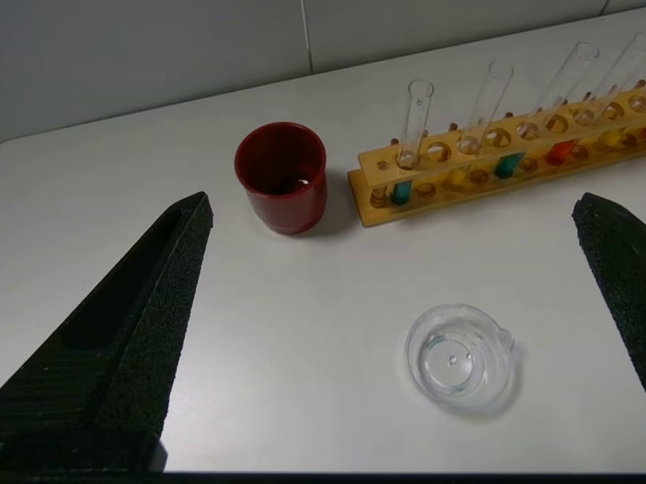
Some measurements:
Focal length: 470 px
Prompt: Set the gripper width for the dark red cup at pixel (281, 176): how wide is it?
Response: 82 millimetres.

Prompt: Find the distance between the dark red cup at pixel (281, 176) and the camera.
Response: 496 millimetres.

